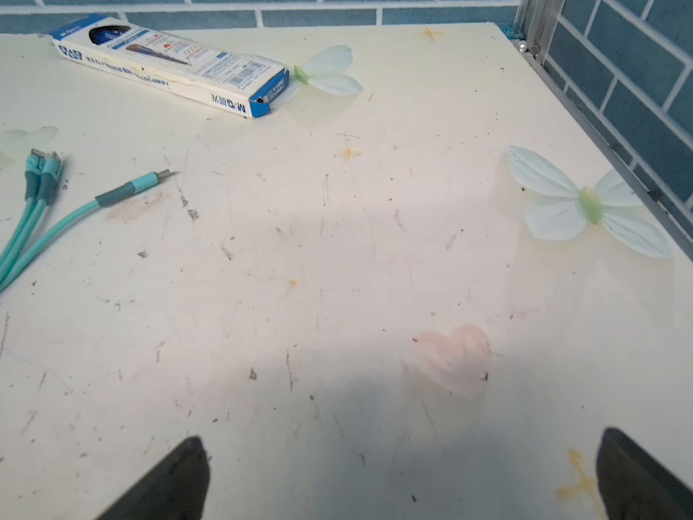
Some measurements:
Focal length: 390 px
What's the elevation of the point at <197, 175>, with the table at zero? 0.0 centimetres
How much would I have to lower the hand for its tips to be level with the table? 6.5 centimetres
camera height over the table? 16.9 centimetres
